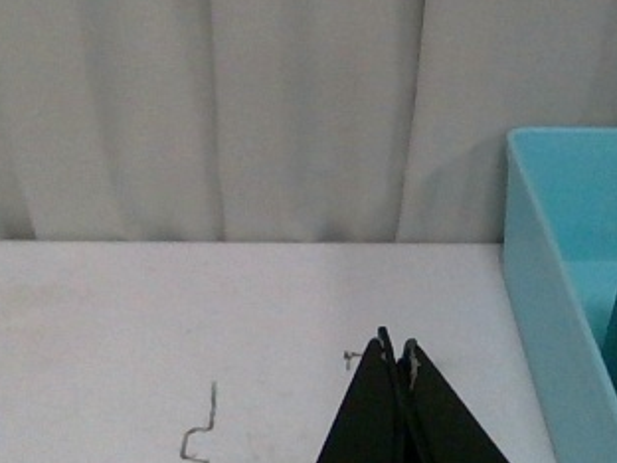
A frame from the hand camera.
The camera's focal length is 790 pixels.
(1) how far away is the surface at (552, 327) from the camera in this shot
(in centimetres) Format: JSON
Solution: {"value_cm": 39.7}
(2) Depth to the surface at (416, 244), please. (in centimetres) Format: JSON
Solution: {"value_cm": 55.6}
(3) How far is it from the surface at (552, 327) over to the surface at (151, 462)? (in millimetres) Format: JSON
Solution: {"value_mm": 216}
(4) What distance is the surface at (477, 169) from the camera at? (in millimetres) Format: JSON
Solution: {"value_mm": 506}
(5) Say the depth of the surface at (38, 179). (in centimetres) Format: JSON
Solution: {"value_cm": 51.5}
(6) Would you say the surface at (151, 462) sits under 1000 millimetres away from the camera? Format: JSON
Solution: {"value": true}
